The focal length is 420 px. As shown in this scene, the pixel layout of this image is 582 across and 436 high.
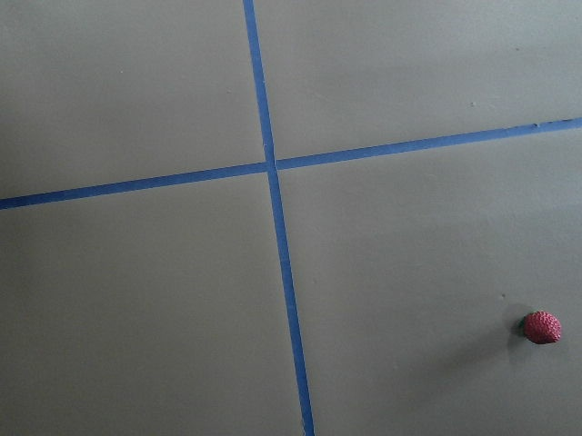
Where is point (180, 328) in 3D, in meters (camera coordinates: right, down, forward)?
(-0.107, 0.104, 0.408)

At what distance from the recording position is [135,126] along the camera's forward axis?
1.356 feet

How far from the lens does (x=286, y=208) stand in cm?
41.2

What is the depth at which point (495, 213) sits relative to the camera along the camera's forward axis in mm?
412

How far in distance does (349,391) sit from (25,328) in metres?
0.318

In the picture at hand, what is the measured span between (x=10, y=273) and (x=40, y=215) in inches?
2.49

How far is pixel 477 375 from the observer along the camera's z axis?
0.408 metres

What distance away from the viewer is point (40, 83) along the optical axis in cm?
41.4

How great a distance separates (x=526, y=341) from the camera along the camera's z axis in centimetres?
40.9

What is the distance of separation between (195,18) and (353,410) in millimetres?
411

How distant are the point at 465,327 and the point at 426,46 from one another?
27.7cm

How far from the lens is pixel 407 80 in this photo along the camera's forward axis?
41.6 cm

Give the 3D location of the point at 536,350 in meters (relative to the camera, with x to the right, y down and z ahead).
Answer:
(0.237, 0.126, 0.409)

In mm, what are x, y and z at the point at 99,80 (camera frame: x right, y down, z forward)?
(-188, -138, 414)

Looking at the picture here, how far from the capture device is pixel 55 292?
0.408 meters

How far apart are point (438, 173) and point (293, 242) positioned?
15.7 centimetres

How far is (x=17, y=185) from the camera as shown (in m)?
0.411

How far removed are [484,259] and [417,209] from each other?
81mm
